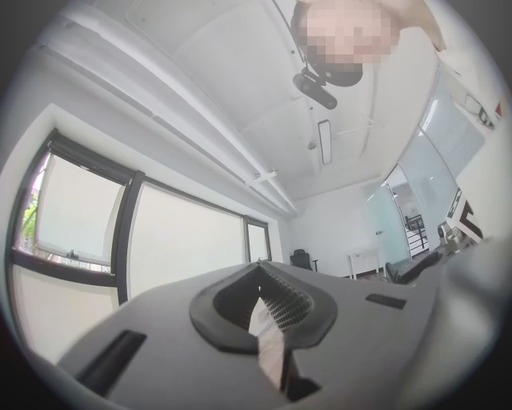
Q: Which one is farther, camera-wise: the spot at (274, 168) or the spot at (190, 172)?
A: The spot at (274, 168) is farther.
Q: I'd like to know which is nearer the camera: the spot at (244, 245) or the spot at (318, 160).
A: The spot at (244, 245).
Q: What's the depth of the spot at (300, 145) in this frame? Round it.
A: It's about 2.6 m away.
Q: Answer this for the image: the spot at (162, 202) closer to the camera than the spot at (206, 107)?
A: no
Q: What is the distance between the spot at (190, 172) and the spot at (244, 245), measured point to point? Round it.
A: About 1.4 m.
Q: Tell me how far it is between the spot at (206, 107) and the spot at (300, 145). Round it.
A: The distance is about 2.5 m.
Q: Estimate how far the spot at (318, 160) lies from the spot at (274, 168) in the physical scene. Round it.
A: Best guess: 1.3 m.
